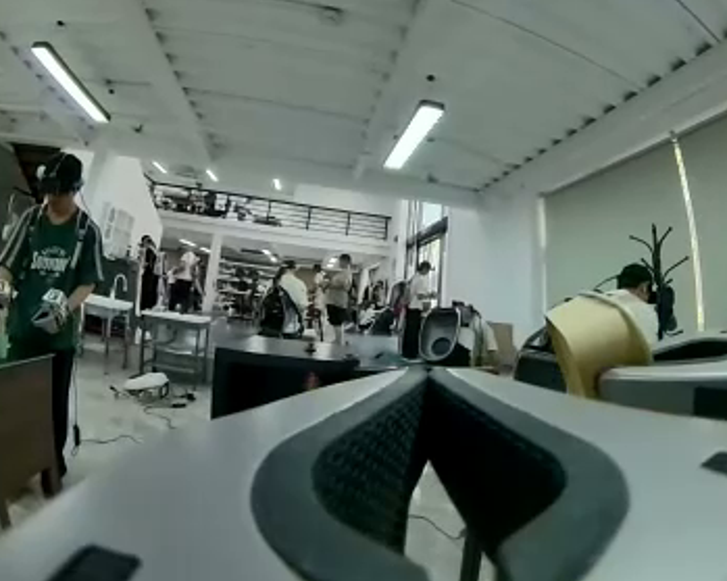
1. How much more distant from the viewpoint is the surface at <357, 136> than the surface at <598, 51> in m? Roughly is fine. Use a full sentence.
The range offset of the surface at <357, 136> beyond the surface at <598, 51> is 1.7 m.
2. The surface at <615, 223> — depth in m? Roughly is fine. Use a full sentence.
From where the picture was taken, the surface at <615, 223> is about 2.2 m away.
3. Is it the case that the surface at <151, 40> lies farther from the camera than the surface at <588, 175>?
No
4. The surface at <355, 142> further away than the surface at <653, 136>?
Yes
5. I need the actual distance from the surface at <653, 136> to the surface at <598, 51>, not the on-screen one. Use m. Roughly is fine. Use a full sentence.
A straight line from the surface at <653, 136> to the surface at <598, 51> would be 0.9 m long.
